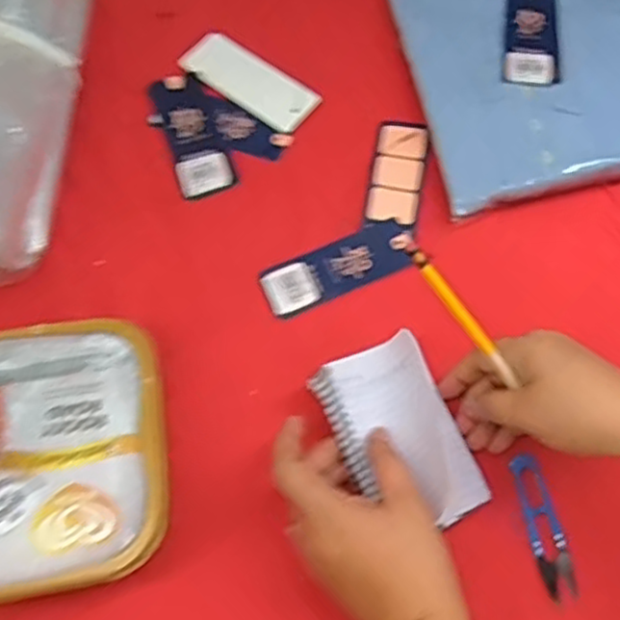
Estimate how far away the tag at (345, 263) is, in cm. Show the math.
Edges: (264, 296), (414, 234)
Actual span ≈ 12.8 cm
Span in pixels = √((414 − 264)² + (296 − 234)²) = 162 px
Focal length ≈ 730 px
Distance = focal length × actual span / span in pixels = 730 × 12.8 / 162 = 57.7 cm
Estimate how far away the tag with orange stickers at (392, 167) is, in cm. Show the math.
Edges: (404, 122), (389, 220)
Actual span ≈ 8.4 cm
Span in pixels = √((404 − 389)² + (220 − 122)²) = 99 px
Distance = focal length × actual span / span in pixels = 730 × 8.4 / 99 = 61.9 cm
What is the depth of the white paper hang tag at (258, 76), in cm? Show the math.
Edges: (195, 45), (306, 118)
Actual span ≈ 11.7 cm
Span in pixels = √((306 − 195)² + (118 − 45)²) = 133 px
Distance = focal length × actual span / span in pixels = 730 × 11.7 / 133 = 64.2 cm
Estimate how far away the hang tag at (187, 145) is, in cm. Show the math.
Edges: (163, 79), (214, 193)
Actual span ≈ 10.6 cm
Span in pixels = √((214 − 163)² + (193 − 79)²) = 125 px
Distance = focal length × actual span / span in pixels = 730 × 10.6 / 125 = 61.9 cm
